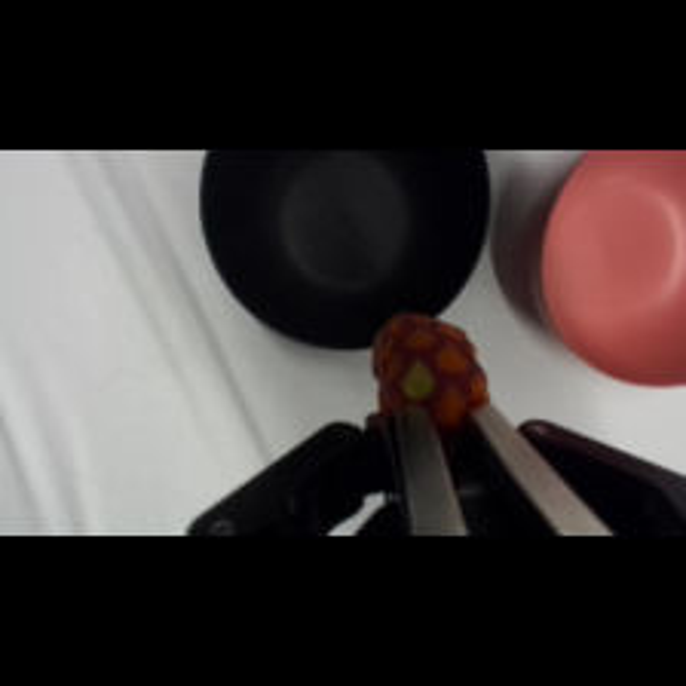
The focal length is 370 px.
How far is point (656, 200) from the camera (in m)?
0.278
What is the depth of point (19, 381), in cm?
30.6
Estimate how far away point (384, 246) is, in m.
0.284
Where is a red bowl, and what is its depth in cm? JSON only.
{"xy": [620, 261], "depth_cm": 28.7}
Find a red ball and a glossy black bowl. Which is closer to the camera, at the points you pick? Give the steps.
Red ball: pixel (430, 372), depth ≈ 11.6 cm
Glossy black bowl: pixel (344, 243), depth ≈ 28.4 cm
Comparison: 11.6 < 28.4
Closer to the camera: red ball
